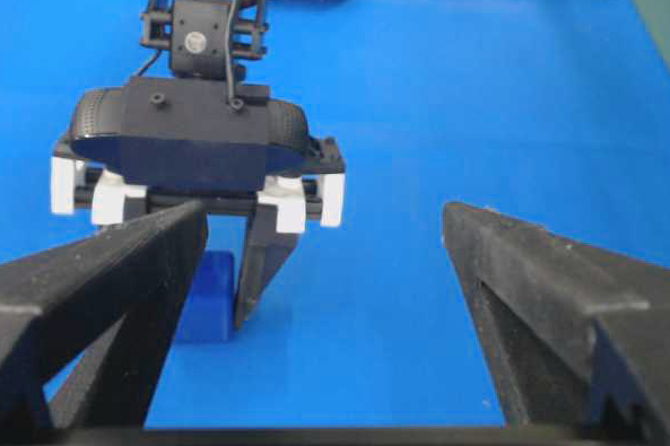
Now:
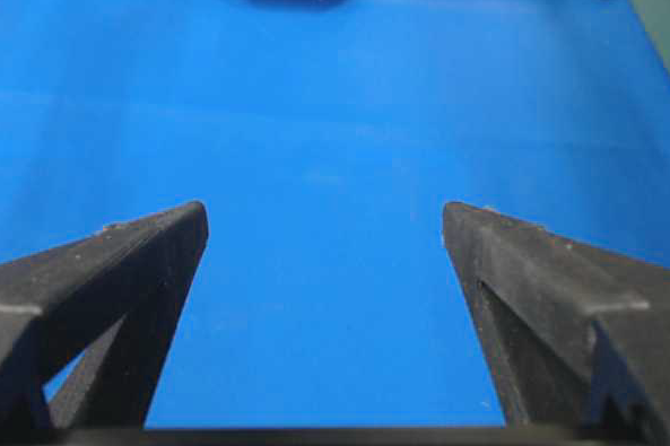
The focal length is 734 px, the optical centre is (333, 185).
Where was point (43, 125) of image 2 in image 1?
[43, 126]
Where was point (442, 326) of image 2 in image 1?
[442, 326]
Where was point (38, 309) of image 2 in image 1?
on the gripper
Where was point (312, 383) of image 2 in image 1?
[311, 383]
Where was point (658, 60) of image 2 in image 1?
[659, 59]
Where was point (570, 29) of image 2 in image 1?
[571, 28]
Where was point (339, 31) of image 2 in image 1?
[339, 30]
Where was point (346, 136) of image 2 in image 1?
[346, 135]
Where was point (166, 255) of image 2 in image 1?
on the gripper
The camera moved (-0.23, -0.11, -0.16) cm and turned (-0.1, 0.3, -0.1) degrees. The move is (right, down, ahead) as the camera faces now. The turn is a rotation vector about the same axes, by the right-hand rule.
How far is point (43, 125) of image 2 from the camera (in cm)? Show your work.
In image 1: (43, 126)
Lens distortion: small
Without the rotation = (43, 126) rotated by (0.1, -0.3, 0.1) degrees = (39, 124)
Shift in x = 39 − 43 = -4 px, too small to triangulate
Depth by eye ≈ 54.0 cm
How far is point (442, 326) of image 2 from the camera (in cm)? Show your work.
In image 1: (442, 326)
Lens distortion: small
Without the rotation = (442, 326) rotated by (0.1, -0.3, 0.1) degrees = (438, 325)
Shift in x = 438 − 442 = -4 px, too small to triangulate
Depth by eye ≈ 45.5 cm
